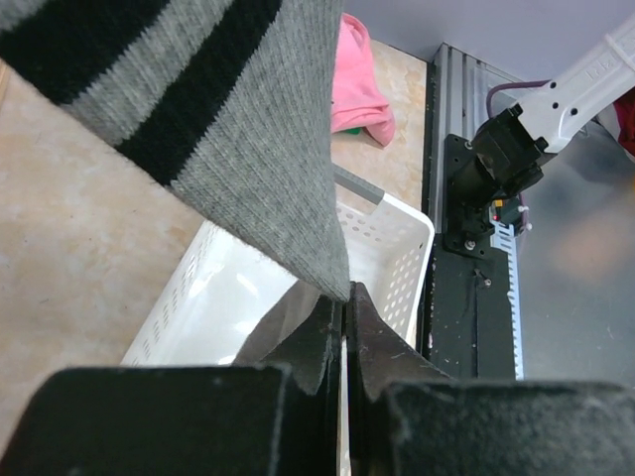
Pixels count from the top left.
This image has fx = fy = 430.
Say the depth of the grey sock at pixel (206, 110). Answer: About 2.8in from the camera.
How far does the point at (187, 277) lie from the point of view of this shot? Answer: The point at (187, 277) sits about 14.9in away.
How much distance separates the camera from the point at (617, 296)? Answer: Looks like 23.8in.
